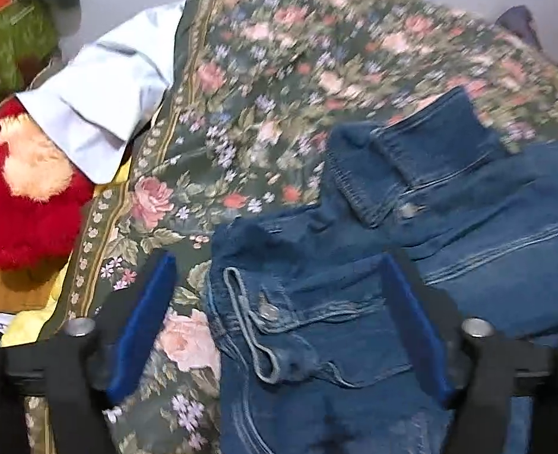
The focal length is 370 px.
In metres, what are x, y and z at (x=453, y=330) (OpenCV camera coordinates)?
(0.042, 0.027, 0.080)

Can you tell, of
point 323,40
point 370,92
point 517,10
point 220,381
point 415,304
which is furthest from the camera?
point 517,10

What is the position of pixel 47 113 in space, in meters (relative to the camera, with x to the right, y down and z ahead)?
(-0.330, -0.147, 0.424)

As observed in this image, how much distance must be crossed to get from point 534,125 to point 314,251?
328 millimetres

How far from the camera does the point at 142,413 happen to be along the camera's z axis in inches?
9.28

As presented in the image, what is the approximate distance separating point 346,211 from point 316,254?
0.190 feet

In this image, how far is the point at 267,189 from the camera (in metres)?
0.398

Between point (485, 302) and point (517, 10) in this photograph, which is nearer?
point (485, 302)

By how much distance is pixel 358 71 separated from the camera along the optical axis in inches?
21.85

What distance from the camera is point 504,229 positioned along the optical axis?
1.076 feet

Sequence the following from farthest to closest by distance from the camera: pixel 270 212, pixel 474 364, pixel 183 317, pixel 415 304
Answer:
pixel 270 212
pixel 183 317
pixel 415 304
pixel 474 364

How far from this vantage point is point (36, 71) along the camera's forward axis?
1.119m

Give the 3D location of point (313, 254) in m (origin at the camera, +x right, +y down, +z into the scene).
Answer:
(0.032, 0.025, 0.339)

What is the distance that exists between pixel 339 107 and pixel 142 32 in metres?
0.443

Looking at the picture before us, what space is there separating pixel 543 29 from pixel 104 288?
2.090 meters

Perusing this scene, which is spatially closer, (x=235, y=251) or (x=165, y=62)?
(x=235, y=251)

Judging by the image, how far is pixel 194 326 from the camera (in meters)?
0.295

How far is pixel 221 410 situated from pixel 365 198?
24.1 centimetres

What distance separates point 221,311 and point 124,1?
1.486m

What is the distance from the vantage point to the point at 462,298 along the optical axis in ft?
0.982

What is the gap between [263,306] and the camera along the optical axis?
0.278 meters

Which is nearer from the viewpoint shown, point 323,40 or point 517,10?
point 323,40

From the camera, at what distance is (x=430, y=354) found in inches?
3.04
